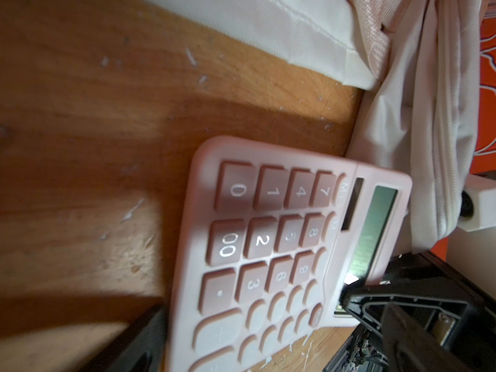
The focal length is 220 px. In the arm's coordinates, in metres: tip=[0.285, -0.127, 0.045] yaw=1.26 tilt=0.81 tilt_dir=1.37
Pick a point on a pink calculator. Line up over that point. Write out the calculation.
Pink calculator: pixel (291, 220)
Going straight down, the gripper lands at: (248, 297)
Offset right in the image ≈ 0.025 m
Offset up in the image ≈ 0.030 m
Image right, in the arm's axes = (cos(yaw), sin(yaw)) = (cos(1.26), sin(1.26)) = (0.306, 0.952)
Image up, in the arm's axes = (-sin(yaw), cos(yaw)) = (-0.952, 0.306)
Move = offset right × image right + offset up × image up = 0.025 × (0.306, 0.952) + 0.030 × (-0.952, 0.306) = (-0.021, 0.033) m
Goal = tip + move = (0.285, -0.127) + (-0.021, 0.033) = (0.264, -0.094) m
Length of the move = √((-0.021)² + 0.033²) = 0.039 m
Already lined up (within 0.02 m)? 0.039 ≥ 0.02, so no
